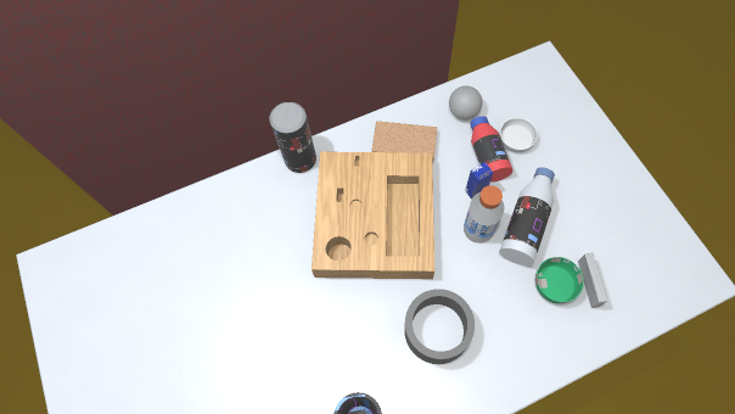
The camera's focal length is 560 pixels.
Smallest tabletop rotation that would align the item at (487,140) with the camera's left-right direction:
77 deg
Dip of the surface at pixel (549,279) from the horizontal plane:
0 deg
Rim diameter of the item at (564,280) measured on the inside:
2.6 inches
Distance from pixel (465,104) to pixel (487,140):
2.9 inches
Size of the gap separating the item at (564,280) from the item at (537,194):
0.3 inches
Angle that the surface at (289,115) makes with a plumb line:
90 deg
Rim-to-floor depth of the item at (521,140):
0.6 inches
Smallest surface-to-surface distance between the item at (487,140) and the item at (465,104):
0.4 inches
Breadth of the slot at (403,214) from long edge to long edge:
2.0 inches
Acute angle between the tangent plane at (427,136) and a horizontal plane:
0 deg
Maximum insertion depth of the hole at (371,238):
0.4 inches
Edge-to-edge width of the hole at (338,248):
1.5 inches
